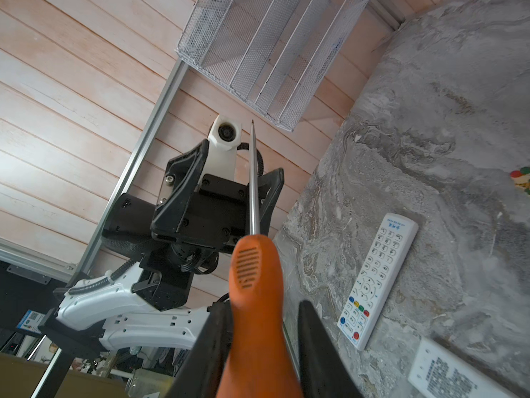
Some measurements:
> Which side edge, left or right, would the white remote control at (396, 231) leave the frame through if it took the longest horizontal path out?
left
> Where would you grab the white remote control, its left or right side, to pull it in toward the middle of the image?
left
